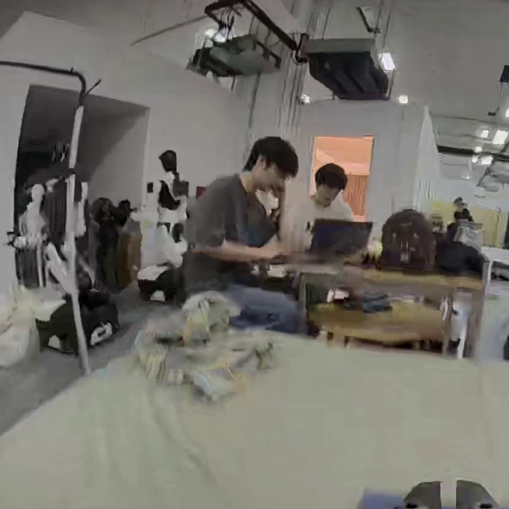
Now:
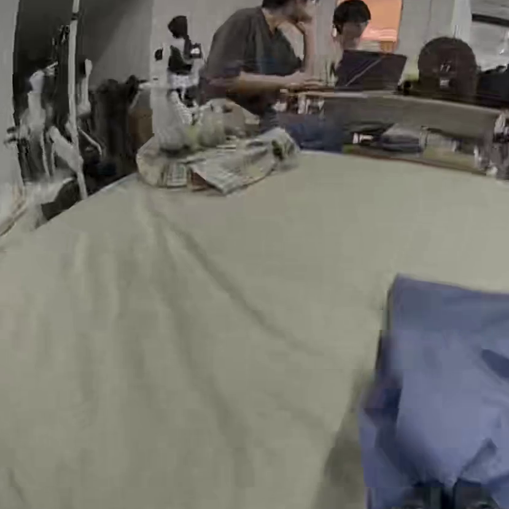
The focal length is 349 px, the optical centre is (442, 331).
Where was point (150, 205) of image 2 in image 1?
[151, 404]
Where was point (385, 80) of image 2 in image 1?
[353, 253]
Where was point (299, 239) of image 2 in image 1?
[283, 467]
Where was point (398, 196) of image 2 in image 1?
[362, 405]
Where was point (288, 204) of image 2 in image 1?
[271, 421]
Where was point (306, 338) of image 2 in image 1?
out of view
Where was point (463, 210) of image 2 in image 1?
[417, 418]
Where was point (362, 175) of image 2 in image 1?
[332, 376]
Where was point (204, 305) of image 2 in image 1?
out of view
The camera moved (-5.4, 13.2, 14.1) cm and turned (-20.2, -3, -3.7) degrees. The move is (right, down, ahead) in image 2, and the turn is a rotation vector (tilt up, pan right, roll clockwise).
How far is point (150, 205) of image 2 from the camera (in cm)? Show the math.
In image 1: (151, 404)
Lens distortion: too large to triangulate
Estimated depth ~ 44.2 cm
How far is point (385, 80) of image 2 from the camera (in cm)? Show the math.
In image 1: (353, 253)
Lens distortion: too large to triangulate
Estimated depth ~ 113.1 cm
